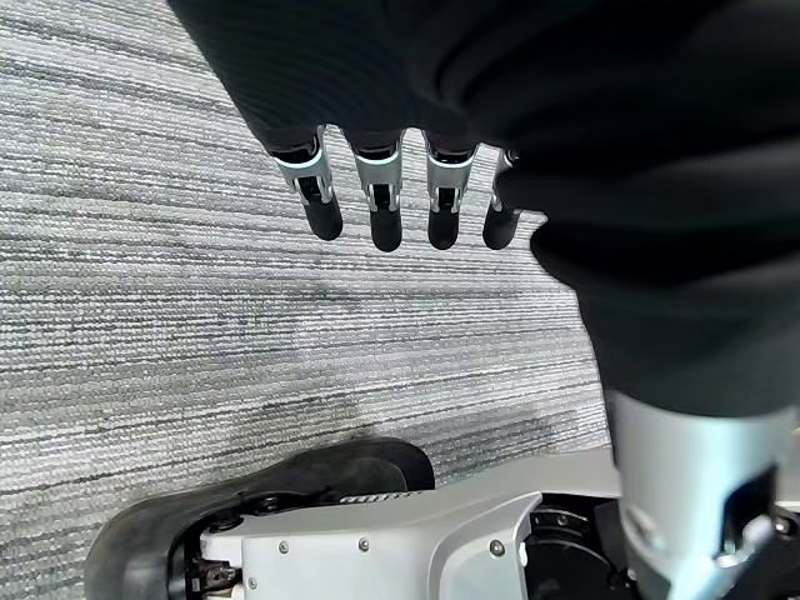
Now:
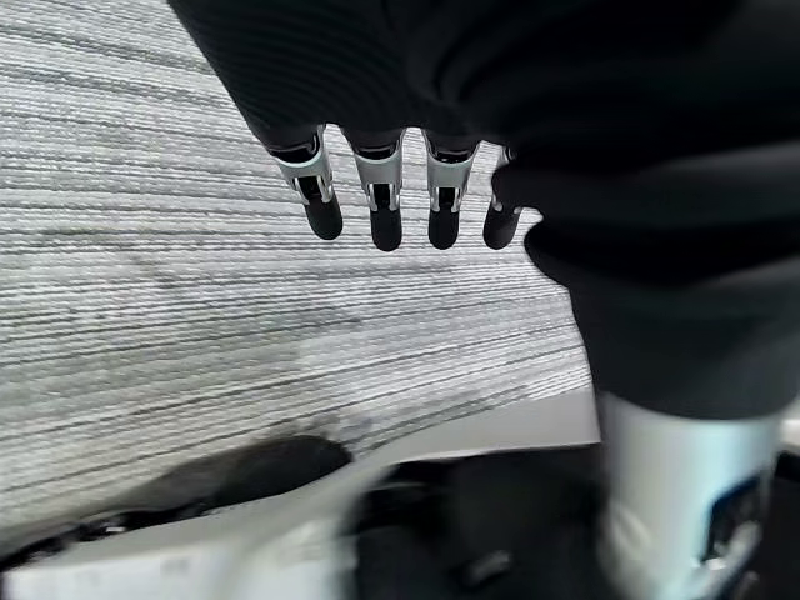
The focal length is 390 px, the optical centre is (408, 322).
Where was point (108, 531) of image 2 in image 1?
[268, 509]
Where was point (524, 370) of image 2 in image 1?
[573, 395]
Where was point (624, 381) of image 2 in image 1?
on the gripper
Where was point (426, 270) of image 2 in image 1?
[496, 296]
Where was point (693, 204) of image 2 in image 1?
on the gripper
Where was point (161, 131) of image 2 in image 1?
hidden
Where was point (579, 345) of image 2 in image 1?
hidden
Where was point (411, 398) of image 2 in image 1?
[476, 412]
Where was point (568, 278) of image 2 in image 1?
on the gripper
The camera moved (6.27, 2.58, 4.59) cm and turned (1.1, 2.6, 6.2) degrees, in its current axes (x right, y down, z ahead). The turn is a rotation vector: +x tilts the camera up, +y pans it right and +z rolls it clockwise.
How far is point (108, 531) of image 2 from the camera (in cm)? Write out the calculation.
Match in image 1: (268, 509)
Lens distortion: small
Without the rotation = (268, 509) rotated by (-1.1, -2.6, -6.2) degrees = (268, 537)
Shift in x = 268 - 108 = 160 px
Pixels from centre = 268 - 408 = -140 px
Depth = (focal length * move right - pixels from centre * move ahead) / shift = (390 * 6.27 - (-140) * 4.59) / 160 = (2445.3 - (-642.6)) / 160 = 3087.9 / 160 = 19.3 cm
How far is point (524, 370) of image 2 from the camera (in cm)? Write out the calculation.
Match in image 1: (573, 395)
Lens distortion: small
Without the rotation = (573, 395) rotated by (-1.1, -2.6, -6.2) degrees = (560, 384)
Shift in x = 560 - 524 = 36 px
Pixels from centre = 560 - 408 = 152 px
Depth = (focal length * move right - pixels from centre * move ahead) / shift = (390 * 6.27 - 152 * 4.59) / 36 = (2445.3 - 697.68) / 36 = 1747.62 / 36 = 48.5 cm
